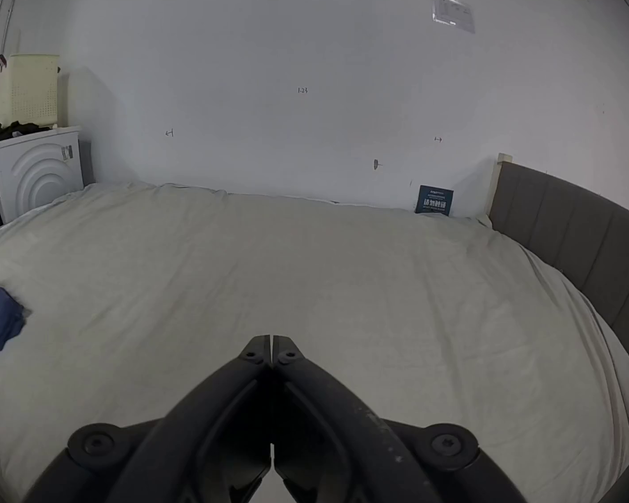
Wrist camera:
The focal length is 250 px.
Guess how far point 127,167 is from the lens. (Unit: cm)
About 106.2 centimeters.
How far does the camera sit from point 174,134 (cm)?
About 98.7 centimeters.
Give me the range from the camera to point 150,65. (Unit: cm)
About 81.9 centimeters.
Tell me how far it is between point 174,134 and point 464,136. (Unit: cm)
About 135.9 centimeters.
What is the distance between the camera and point 464,136 (cm)?
About 94.3 centimeters.
How far is point 233,200 away from point 278,152 (cm)?
About 30.7 centimeters.
Guess how far point 405,57 is from the lens. (Unit: cm)
About 80.9 centimeters.
